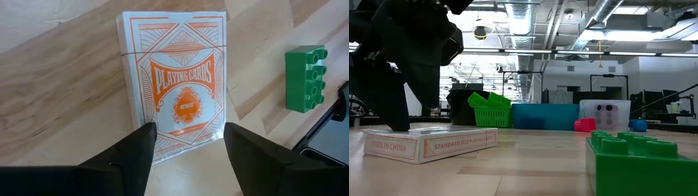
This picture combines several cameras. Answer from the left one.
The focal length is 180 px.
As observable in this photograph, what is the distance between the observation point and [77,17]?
0.267 feet

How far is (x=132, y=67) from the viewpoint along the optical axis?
3.31 inches

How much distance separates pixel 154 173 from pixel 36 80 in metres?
0.086

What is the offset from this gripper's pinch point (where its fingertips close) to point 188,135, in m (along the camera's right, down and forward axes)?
(-0.002, 0.003, -0.003)

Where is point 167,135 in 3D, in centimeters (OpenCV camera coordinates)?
(-0.5, 2.1, 10.1)

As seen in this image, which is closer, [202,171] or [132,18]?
[132,18]

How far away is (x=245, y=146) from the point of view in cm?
8.1

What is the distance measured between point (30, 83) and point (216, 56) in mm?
95

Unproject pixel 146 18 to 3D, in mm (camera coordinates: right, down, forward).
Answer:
(-13, -38, 83)

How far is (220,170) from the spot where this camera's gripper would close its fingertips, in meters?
0.056

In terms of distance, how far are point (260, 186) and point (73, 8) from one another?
0.112m

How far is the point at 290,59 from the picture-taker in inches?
5.70

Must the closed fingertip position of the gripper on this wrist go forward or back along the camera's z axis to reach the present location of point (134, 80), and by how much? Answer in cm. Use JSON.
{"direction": "back", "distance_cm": 2.3}

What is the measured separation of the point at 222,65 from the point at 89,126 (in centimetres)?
8.3

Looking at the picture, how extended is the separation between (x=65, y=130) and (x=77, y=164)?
21 mm

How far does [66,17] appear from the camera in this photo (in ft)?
0.261

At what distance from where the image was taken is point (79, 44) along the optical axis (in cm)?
8.4

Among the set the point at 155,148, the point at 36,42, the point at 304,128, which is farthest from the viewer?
the point at 304,128

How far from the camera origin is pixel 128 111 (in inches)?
4.01

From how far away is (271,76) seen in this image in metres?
0.141

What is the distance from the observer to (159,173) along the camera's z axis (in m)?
0.119

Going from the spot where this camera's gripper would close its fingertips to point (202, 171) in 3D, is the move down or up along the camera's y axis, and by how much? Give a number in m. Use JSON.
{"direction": "down", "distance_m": 0.035}

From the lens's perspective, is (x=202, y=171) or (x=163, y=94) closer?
(x=163, y=94)

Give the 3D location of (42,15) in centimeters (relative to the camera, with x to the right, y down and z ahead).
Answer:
(-5.8, -3.7, 7.6)

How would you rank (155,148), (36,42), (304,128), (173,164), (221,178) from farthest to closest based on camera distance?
1. (304,128)
2. (221,178)
3. (173,164)
4. (155,148)
5. (36,42)

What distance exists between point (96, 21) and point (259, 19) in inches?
4.17
